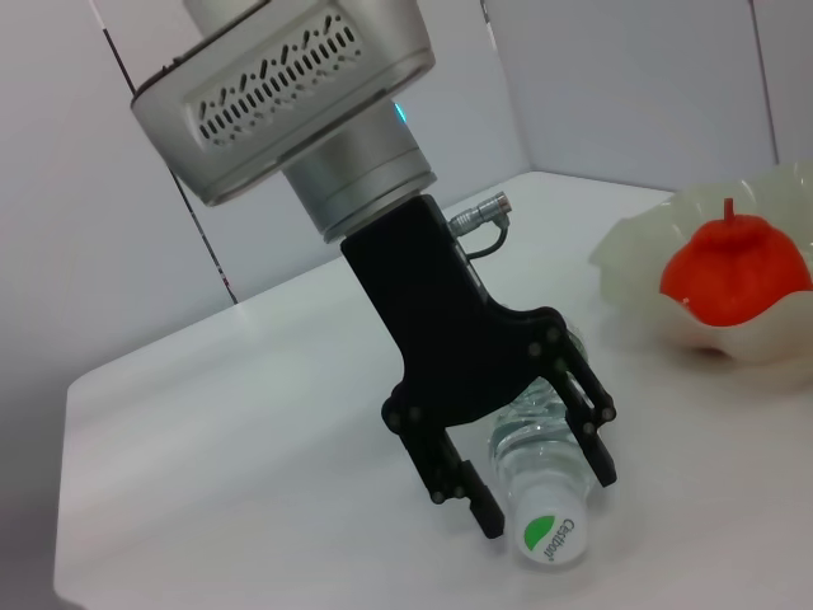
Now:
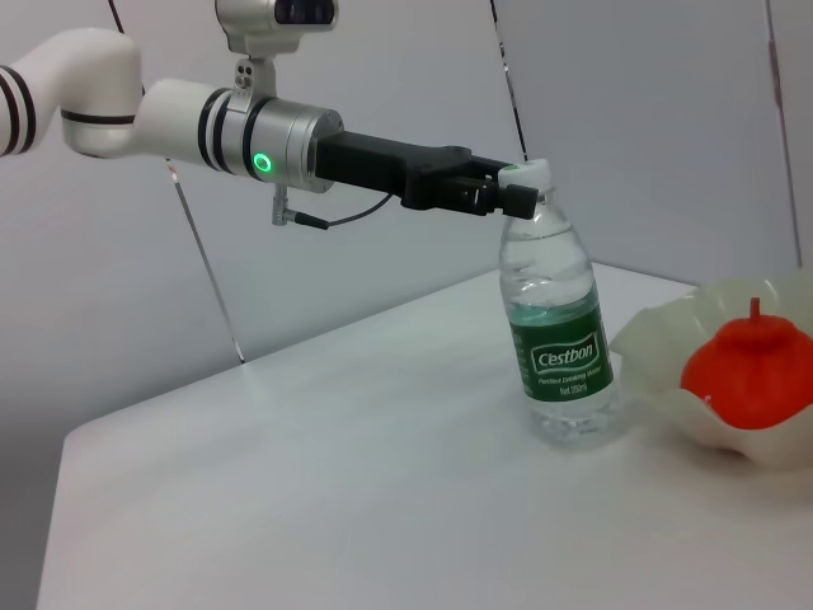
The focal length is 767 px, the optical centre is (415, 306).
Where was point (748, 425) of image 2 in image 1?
[725, 322]
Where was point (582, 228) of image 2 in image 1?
[562, 148]
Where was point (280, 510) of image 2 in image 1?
[283, 441]
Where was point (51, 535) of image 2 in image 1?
[65, 484]
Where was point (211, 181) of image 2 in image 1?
hidden
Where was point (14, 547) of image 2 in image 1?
[31, 499]
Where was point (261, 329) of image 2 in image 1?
[249, 270]
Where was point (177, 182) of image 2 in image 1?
hidden
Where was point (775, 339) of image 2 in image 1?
[749, 238]
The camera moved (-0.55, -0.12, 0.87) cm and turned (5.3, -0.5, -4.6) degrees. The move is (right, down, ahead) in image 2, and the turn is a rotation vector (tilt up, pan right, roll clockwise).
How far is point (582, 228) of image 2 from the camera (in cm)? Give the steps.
In image 1: (562, 148)
Lens distortion: small
Corrected for the turn = (562, 148) rotated by (-5.3, 0.5, 4.6) degrees = (576, 233)
Shift in x = 576 - 582 = -6 px, too small to triangulate
Depth by eye ≈ 90.3 cm
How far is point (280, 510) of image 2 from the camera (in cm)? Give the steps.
In image 1: (283, 441)
Lens distortion: small
Corrected for the turn = (283, 441) rotated by (-5.3, 0.5, 4.6) degrees = (274, 504)
Shift in x = 274 - 280 = -6 px, too small to triangulate
Depth by eye ≈ 55.2 cm
